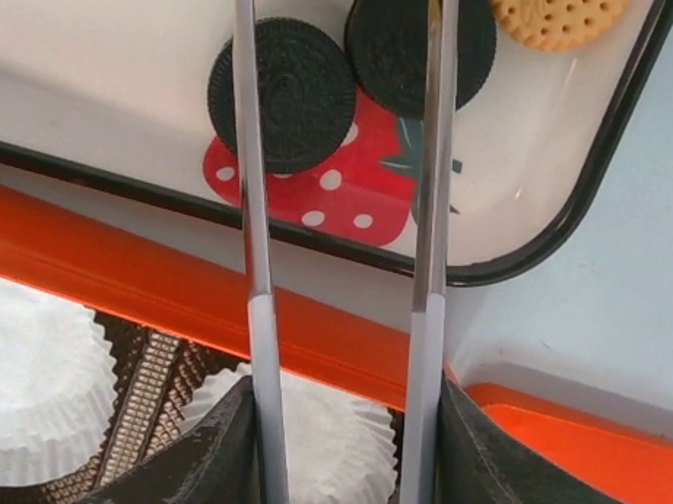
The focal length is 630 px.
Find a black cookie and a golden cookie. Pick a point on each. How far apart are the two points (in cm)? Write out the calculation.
Black cookie: pixel (301, 62), depth ~ 19.0 cm
Golden cookie: pixel (558, 5), depth ~ 19.1 cm
Gap across the image ~ 8.1 cm
Depth gap = 19.1 - 19.0 = 0.1 cm
Total distance = sqrt(gap across the image**2 + depth gap**2) = sqrt(8.1**2 + 0.1**2) = 8.1 cm
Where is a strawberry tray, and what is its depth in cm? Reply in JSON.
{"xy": [94, 41], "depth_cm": 19.1}
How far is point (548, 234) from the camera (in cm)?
22.0
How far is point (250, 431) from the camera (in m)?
0.11
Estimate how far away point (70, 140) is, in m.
0.20
